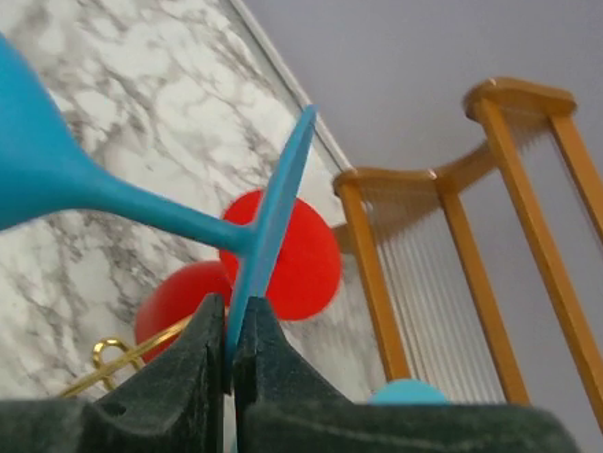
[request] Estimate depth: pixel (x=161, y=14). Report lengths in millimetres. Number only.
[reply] 715
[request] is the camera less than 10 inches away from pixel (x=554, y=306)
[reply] nope
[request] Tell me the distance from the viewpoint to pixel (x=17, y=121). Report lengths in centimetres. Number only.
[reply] 12.2
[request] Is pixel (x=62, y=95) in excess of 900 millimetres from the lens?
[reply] nope
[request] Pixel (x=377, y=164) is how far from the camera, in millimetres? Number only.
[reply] 726
